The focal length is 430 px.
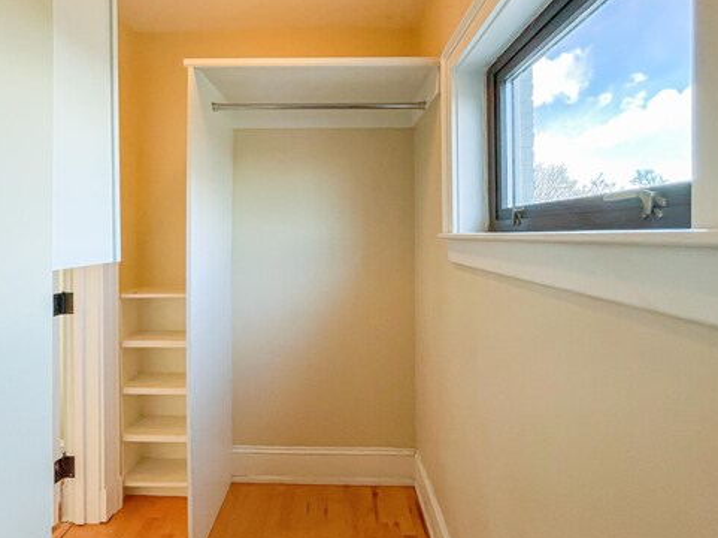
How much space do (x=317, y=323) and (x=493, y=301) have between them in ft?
4.44

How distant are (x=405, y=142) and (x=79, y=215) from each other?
6.00ft

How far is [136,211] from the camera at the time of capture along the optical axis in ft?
7.52

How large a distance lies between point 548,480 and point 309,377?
1656mm

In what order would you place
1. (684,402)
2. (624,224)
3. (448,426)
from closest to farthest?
(684,402), (624,224), (448,426)

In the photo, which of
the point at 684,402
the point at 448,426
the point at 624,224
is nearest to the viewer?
the point at 684,402

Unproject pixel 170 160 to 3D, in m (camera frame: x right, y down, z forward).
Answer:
(-1.06, -0.61, 2.32)

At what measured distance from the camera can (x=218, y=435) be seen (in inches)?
83.6

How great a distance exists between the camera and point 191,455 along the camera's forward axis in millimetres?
1745

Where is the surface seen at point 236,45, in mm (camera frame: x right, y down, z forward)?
(-697, -1260, 2349)

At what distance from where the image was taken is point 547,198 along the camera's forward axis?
1.21m

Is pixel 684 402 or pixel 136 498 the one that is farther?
pixel 136 498

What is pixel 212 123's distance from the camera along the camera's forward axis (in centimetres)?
194

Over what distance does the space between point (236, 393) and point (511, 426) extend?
170 centimetres

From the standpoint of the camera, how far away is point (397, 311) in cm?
244

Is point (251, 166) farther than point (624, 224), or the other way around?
point (251, 166)

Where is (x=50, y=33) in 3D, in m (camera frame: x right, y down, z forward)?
(-0.60, -0.45, 0.77)

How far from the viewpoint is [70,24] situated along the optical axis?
0.83 m

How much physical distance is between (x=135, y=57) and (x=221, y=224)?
1.12m

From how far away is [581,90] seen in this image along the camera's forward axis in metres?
1.02

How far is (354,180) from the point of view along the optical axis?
2387mm

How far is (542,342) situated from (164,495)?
2.14 metres

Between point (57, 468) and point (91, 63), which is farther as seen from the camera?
point (57, 468)
